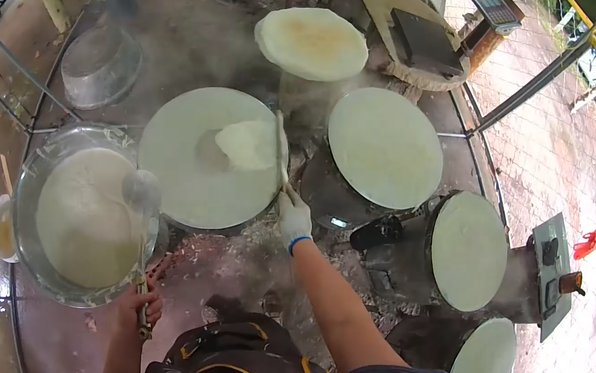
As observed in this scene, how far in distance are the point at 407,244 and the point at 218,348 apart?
693mm

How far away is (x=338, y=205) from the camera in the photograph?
1070 mm

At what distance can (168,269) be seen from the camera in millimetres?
1265

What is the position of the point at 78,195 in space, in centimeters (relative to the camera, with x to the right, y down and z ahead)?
(-71.6, 5.2, 69.9)

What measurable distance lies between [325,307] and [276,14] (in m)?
0.938

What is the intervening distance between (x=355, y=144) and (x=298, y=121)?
0.634 m

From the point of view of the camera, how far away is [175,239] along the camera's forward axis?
1332 mm

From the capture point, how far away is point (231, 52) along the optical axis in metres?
1.888

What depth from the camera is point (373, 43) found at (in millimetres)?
1380

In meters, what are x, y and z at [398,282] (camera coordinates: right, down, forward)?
(0.364, 0.351, 0.910)

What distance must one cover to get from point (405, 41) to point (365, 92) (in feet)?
1.514

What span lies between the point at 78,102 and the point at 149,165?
1.000 metres

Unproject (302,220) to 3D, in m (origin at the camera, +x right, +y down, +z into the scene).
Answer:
(0.009, 0.070, 0.569)

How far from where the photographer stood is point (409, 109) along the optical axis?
781 mm

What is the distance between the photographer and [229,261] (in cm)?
137.4

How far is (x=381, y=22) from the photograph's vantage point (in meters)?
1.141

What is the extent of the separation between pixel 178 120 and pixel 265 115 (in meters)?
0.237

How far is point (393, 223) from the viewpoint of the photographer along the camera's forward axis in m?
0.996
